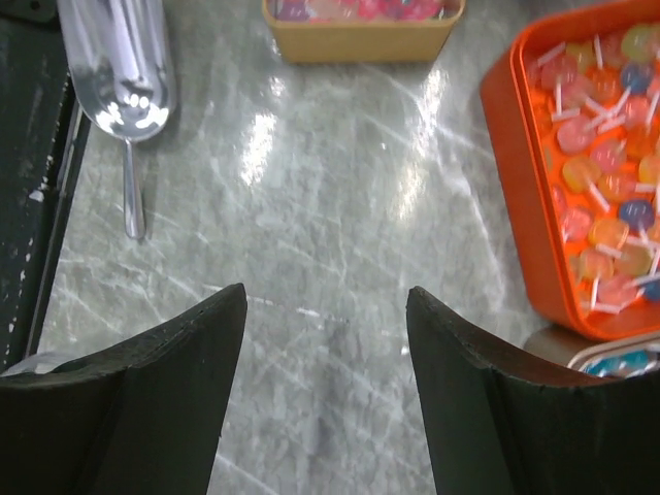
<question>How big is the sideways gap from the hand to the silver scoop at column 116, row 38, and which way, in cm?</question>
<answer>13.1 centimetres left.</answer>
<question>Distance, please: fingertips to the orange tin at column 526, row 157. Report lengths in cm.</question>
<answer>15.8 centimetres.</answer>
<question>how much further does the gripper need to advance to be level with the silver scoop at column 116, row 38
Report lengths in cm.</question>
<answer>17.1 centimetres.</answer>
